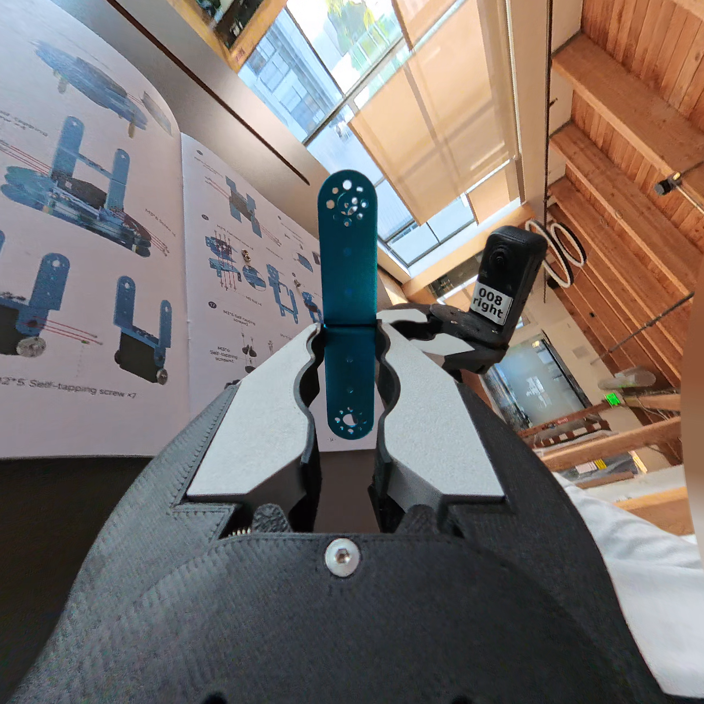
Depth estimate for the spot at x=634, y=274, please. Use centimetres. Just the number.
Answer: 449
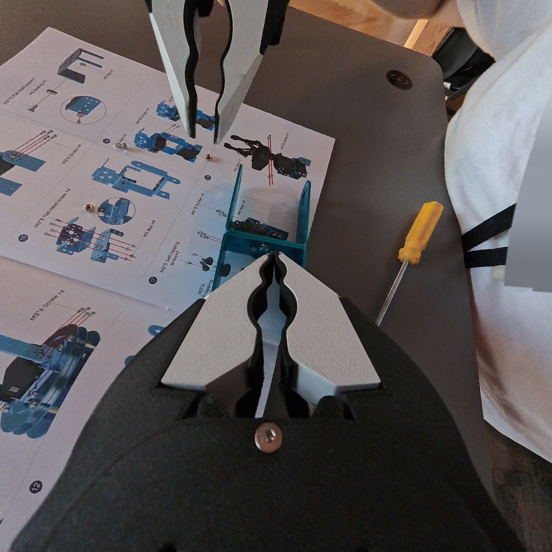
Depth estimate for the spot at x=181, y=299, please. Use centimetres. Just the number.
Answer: 16
